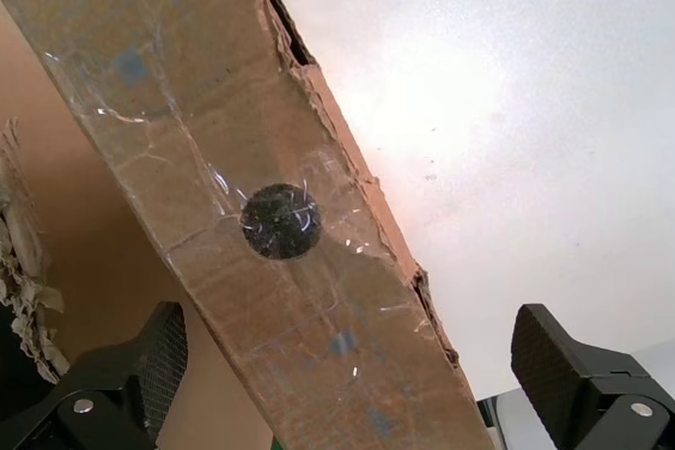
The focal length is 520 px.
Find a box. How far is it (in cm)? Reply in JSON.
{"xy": [290, 275], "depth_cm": 13.1}
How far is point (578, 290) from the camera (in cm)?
37.5
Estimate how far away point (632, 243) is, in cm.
35.8
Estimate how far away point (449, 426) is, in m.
0.146
